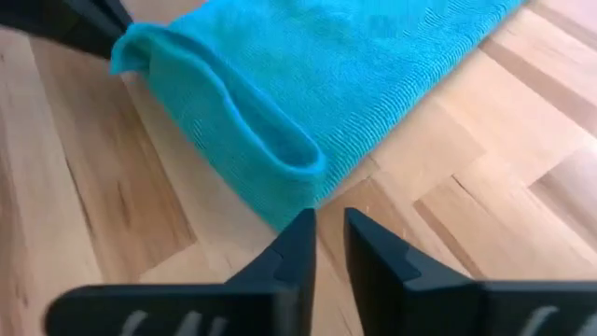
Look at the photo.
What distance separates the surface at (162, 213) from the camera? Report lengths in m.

0.145

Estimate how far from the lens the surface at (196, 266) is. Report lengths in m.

0.132

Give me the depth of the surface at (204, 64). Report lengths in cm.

13.9

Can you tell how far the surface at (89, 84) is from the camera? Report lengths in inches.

7.3

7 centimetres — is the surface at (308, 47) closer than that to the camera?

no

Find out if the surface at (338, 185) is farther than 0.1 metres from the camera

yes

